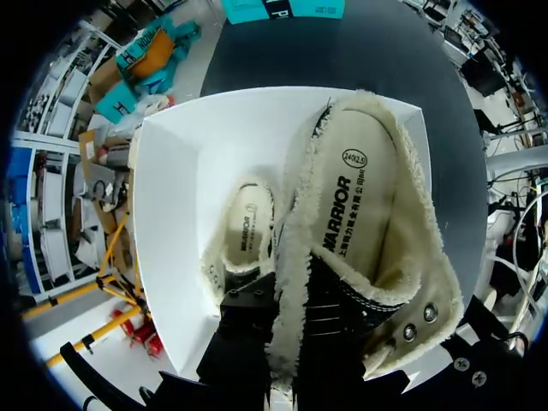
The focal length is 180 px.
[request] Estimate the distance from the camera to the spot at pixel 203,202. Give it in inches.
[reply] 10.9
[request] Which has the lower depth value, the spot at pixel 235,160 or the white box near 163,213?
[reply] white box near 163,213
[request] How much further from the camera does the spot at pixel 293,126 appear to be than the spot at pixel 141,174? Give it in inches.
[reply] 1.7
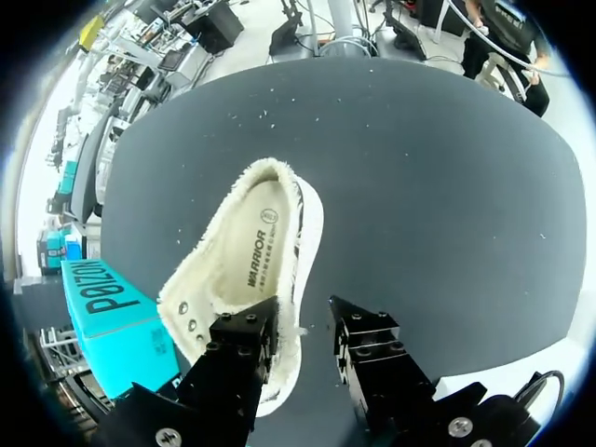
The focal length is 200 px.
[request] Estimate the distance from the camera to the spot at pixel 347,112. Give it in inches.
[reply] 6.8
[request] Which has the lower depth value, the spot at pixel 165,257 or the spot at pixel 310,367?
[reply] spot at pixel 310,367
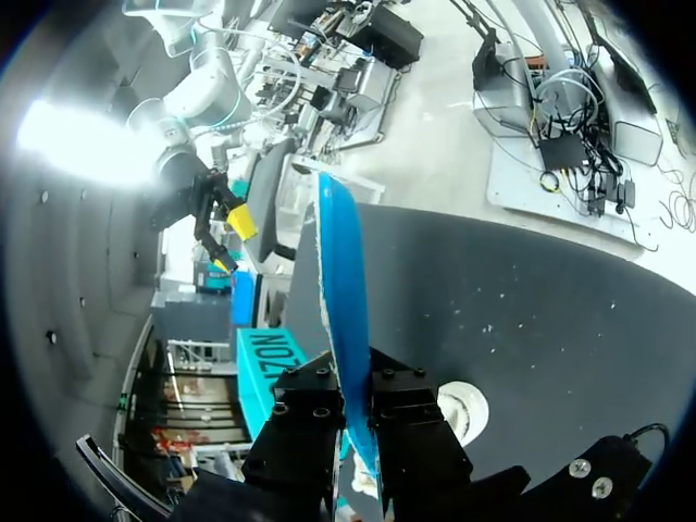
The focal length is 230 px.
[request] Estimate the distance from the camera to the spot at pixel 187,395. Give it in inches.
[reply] 104.5
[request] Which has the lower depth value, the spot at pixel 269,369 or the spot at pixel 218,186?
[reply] spot at pixel 218,186
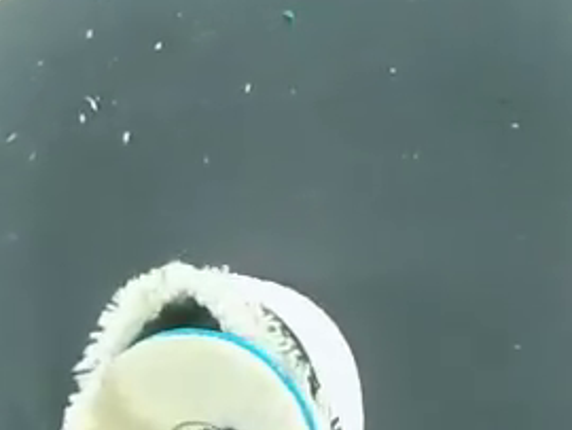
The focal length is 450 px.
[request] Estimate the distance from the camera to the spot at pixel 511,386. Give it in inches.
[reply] 5.0
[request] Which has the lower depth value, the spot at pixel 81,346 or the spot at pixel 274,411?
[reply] spot at pixel 274,411
